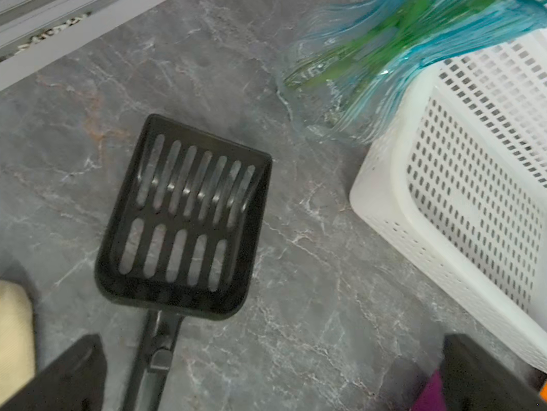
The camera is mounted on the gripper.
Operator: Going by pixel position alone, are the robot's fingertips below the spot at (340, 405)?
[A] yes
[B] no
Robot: [B] no
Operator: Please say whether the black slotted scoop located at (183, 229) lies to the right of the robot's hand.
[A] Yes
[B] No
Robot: [B] No
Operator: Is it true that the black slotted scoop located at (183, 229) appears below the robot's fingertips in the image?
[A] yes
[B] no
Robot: [B] no
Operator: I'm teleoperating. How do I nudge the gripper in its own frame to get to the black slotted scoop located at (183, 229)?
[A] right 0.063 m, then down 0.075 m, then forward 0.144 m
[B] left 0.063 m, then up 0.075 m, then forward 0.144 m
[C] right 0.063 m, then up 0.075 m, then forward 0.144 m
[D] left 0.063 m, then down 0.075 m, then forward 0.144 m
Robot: [D] left 0.063 m, then down 0.075 m, then forward 0.144 m
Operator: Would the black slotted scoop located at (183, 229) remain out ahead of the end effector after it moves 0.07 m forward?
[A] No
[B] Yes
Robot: [B] Yes
